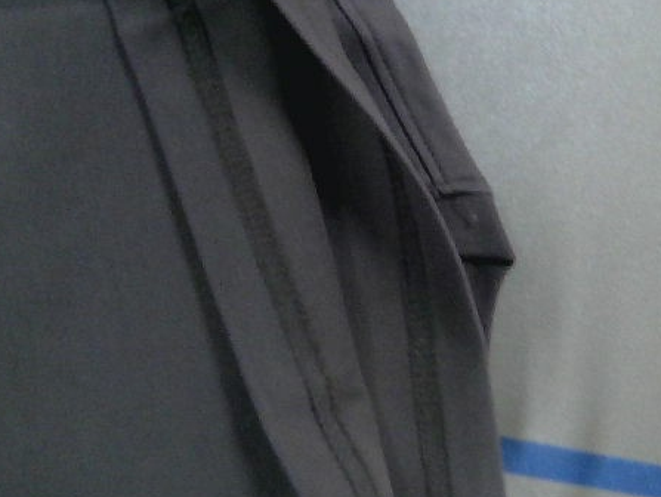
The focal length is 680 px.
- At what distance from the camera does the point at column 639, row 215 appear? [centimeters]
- 19.8 cm
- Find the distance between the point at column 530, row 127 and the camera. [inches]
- 7.8 in
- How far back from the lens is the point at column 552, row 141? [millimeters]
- 197 mm
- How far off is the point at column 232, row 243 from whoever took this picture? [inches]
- 7.2 in
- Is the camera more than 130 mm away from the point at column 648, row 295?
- Yes
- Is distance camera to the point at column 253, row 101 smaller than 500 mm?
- Yes
